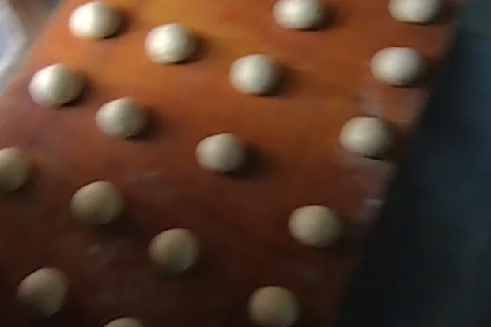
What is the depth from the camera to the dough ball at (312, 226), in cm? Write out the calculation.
Edges: (287, 226), (342, 226)
Physical size across the view ≈ 5.8 cm
Apparent size = 342 - 287 = 55 px
Focal length ≈ 510 px
Depth = focal length · physical size / apparent size = 510 · 5.8 / 55 = 53.8 cm
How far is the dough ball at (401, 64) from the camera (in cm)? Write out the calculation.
Edges: (370, 66), (425, 66)
Physical size across the view ≈ 6.3 cm
Apparent size = 425 - 370 = 55 px
Depth = focal length · physical size / apparent size = 510 · 6.3 / 55 = 58.4 cm
